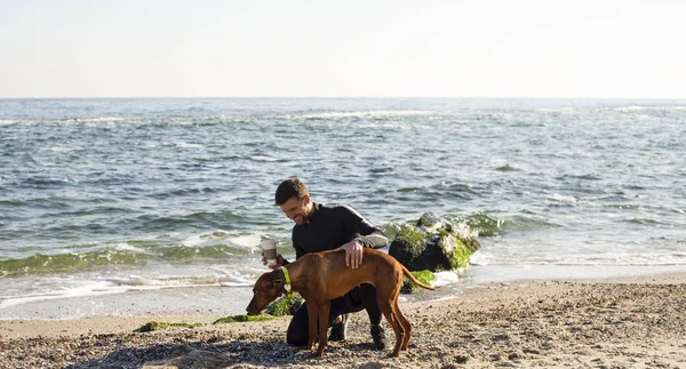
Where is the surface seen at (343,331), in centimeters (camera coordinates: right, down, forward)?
(1, 144, 695)

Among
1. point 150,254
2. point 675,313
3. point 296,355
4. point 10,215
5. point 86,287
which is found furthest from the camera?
point 10,215

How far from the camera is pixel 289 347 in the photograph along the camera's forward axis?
6746 millimetres

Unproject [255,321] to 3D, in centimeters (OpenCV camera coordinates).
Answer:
(-106, 166, 859)

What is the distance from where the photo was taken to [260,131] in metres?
44.4

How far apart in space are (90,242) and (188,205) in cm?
444

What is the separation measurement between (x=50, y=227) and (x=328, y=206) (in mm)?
11467

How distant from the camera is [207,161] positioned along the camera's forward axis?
2836cm

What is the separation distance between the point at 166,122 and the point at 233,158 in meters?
23.4

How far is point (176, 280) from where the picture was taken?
1188 cm

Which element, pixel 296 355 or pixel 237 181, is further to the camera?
pixel 237 181

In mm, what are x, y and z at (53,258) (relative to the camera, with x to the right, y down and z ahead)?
(-5372, 1377, 13180)

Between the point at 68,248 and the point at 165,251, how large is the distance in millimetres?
1968

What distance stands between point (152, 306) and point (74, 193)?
11.3m

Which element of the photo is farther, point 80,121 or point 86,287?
point 80,121

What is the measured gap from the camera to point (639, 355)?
603 centimetres

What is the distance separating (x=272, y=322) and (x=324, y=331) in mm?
2368

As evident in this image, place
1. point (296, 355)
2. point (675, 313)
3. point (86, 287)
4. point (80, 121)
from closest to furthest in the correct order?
1. point (296, 355)
2. point (675, 313)
3. point (86, 287)
4. point (80, 121)

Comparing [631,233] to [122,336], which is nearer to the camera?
[122,336]

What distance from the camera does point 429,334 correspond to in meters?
7.18

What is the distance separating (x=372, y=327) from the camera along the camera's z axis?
6559 mm

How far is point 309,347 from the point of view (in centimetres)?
646

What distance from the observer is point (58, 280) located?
11938mm
